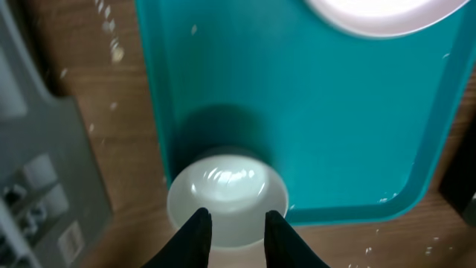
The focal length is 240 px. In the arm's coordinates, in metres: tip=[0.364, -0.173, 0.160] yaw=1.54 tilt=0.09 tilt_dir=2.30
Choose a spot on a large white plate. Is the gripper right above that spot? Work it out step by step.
Large white plate: pixel (379, 18)
Spot straight below the gripper: (227, 105)
Offset right in the picture ≈ 0.132 m
Offset up in the picture ≈ 0.082 m
Picture right, in the arm's axes = (cos(yaw), sin(yaw)) = (cos(1.54), sin(1.54)) = (0.031, 1.000)
Picture up, in the arm's axes = (-sin(yaw), cos(yaw)) = (-1.000, 0.031)
Move = offset right × picture right + offset up × picture up = 0.132 × (0.031, 1.000) + 0.082 × (-1.000, 0.031) = (-0.078, 0.135) m
Goal = tip + move = (0.364, -0.173) + (-0.078, 0.135) = (0.286, -0.038) m
Length of the move = √((-0.078)² + 0.135²) = 0.156 m
Lined up (within 0.02 m)? 0.156 ≥ 0.02, so no
